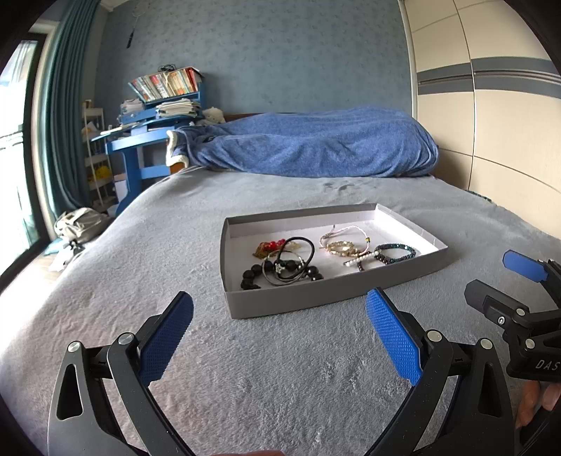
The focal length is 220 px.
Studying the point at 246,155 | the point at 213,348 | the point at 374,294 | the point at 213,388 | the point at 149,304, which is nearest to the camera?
the point at 374,294

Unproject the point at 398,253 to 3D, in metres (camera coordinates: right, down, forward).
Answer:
(0.177, 0.032, 0.292)

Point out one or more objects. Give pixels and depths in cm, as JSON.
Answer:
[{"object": "bed", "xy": [105, 281], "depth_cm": 22.3}, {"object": "tray", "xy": [281, 309], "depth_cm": 19.9}]

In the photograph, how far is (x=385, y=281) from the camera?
21.9 cm

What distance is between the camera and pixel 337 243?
0.315 metres

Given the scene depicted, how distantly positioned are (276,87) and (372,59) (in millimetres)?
960

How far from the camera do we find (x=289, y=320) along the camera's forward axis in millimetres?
196

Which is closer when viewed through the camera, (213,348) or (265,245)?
(213,348)

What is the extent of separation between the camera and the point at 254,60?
1360 millimetres

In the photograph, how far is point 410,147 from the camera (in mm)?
849

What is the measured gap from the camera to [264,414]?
10.9 cm

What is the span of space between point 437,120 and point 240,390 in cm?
210.3

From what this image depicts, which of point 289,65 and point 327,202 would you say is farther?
point 289,65

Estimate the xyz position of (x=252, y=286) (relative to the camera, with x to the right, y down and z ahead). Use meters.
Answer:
(-0.030, 0.059, 0.228)

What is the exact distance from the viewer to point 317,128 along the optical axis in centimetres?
105.9

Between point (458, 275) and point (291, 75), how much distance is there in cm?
182.3

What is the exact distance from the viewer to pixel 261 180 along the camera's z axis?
794 mm

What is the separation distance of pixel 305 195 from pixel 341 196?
101 mm
